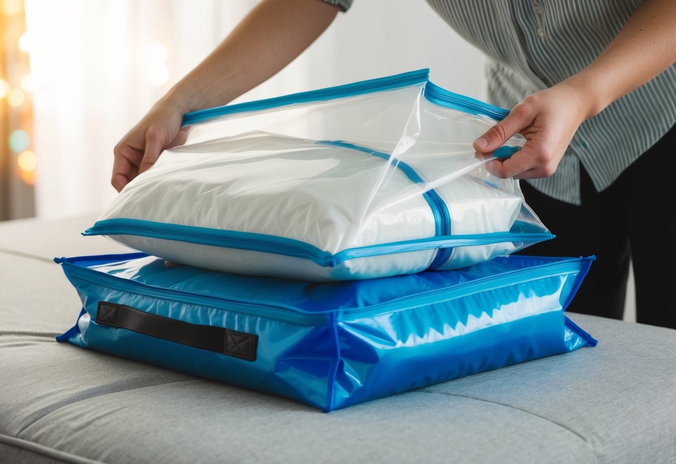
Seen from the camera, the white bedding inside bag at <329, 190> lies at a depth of 1.192 meters.
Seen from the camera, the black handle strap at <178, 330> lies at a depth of 1.259 meters.
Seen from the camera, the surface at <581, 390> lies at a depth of 1.227 meters.
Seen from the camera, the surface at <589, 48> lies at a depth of 1.673 meters.
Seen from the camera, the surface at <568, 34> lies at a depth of 1.655 meters.
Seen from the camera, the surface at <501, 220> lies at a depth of 1.336 meters.
